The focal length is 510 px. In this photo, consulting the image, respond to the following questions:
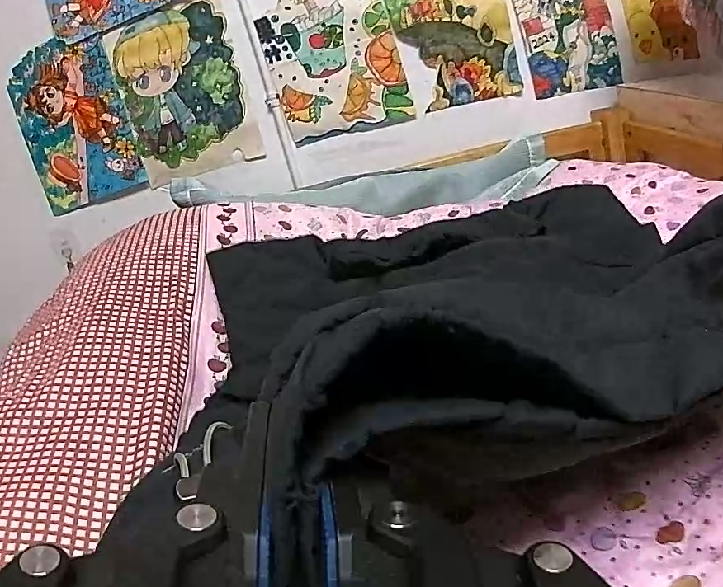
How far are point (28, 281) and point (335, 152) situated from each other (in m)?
0.803

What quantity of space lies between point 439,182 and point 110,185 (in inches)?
27.07

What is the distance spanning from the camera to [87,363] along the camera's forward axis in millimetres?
426

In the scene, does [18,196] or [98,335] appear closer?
[98,335]

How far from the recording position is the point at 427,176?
95.4 centimetres

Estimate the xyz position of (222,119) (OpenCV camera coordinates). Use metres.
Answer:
(-0.277, -0.355, 0.975)

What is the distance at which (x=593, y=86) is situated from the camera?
1039 millimetres

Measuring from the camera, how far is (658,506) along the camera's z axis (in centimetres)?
27.7

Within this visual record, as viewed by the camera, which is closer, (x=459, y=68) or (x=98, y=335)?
(x=98, y=335)

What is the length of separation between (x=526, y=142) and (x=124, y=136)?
823 mm

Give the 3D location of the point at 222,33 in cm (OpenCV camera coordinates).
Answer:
(-26.3, -52.1, 90.0)

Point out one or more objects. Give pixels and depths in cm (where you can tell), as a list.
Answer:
- wooden-framed bed (704, 131): 75.8 cm
- black garment (505, 308)

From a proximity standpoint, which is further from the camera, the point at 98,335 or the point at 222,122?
the point at 222,122

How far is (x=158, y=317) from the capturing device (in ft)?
1.643

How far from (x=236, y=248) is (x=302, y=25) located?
23.35 inches

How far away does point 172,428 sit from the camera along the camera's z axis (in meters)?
0.388

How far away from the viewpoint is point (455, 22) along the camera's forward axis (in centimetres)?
95.2

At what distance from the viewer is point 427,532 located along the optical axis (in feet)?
0.248
